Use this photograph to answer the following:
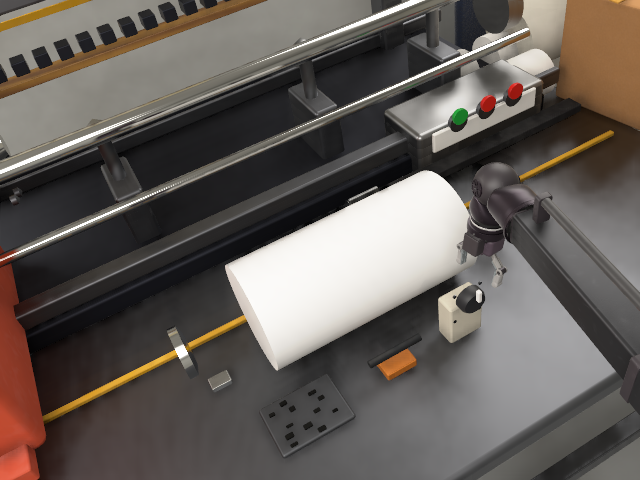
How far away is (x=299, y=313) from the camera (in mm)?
1162

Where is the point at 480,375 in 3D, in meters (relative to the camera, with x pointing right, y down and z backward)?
(0.318, 0.268, -1.214)

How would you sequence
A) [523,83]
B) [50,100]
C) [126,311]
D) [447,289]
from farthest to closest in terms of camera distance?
[50,100] > [523,83] > [126,311] > [447,289]

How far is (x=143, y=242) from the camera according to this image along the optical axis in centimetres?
157.4

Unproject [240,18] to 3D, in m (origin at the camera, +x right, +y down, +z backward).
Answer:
(-0.361, -1.004, -2.782)

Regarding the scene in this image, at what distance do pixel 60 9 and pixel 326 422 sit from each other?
5.537 feet

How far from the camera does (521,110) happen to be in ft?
5.538

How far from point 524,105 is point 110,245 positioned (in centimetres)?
117.1

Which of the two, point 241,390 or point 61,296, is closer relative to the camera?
point 241,390

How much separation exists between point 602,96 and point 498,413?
102.6 centimetres

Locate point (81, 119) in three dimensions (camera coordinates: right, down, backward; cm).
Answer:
(-105.0, -53.0, -270.1)

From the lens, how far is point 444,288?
138.7 centimetres

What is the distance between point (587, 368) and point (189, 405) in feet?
2.618

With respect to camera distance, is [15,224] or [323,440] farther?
[15,224]

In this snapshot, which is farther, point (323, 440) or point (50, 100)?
point (50, 100)

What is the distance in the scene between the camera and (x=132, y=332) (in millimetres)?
1439

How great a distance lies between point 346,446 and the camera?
3.775 feet

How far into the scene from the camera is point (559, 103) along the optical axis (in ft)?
5.770

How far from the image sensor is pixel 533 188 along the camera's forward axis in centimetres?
157.9

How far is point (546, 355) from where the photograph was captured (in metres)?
1.223

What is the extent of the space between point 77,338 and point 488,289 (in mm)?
961

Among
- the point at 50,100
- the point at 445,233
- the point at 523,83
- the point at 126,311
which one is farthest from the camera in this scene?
the point at 50,100

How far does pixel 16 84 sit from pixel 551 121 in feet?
4.706
